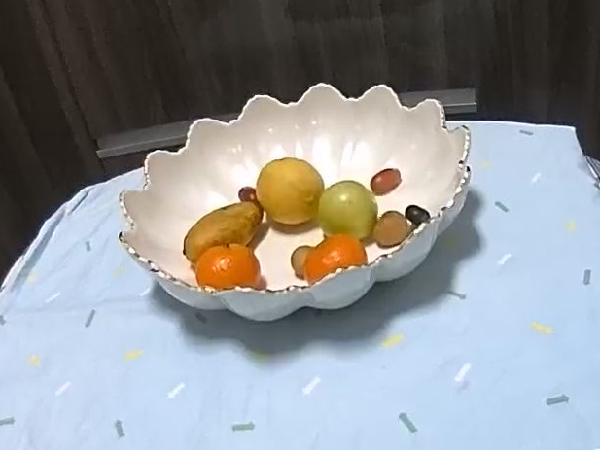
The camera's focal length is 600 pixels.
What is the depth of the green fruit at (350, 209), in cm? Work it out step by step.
Physical span ≈ 4.7 cm
Endpoints: (318, 204), (377, 213)
Span in pixels = √((377 − 318)² + (213 − 204)²) = 60 px
Depth = focal length × physical span ÷ span in pixels = 600 × 4.7 ÷ 60 = 47.0 cm
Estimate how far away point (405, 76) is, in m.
0.781
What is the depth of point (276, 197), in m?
0.467
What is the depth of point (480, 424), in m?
0.344
